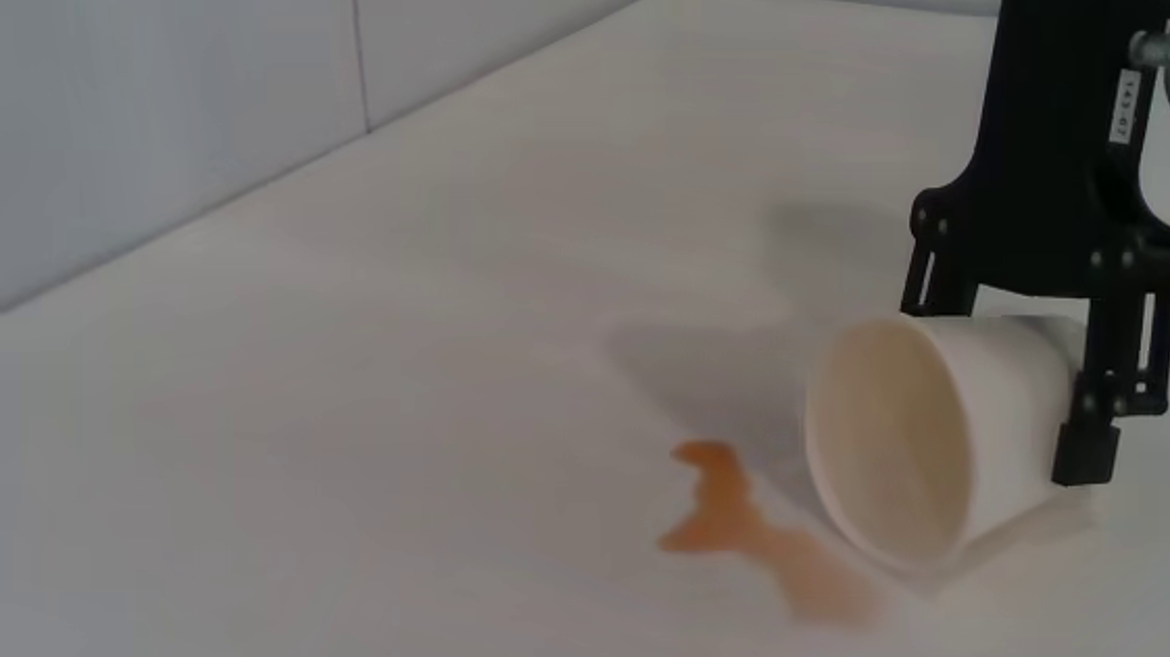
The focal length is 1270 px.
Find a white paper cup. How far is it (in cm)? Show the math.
Position in the image: (933, 441)
Edges: (803, 444), (1058, 444)
Span in the image = 1058 − 803 = 255 px
Physical span ≈ 7.5 cm
Depth = focal length × physical span ÷ span in the image = 1270 × 7.5 ÷ 255 = 37.4 cm
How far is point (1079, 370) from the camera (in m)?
0.375
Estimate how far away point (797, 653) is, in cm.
34.5
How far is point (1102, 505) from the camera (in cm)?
40.5
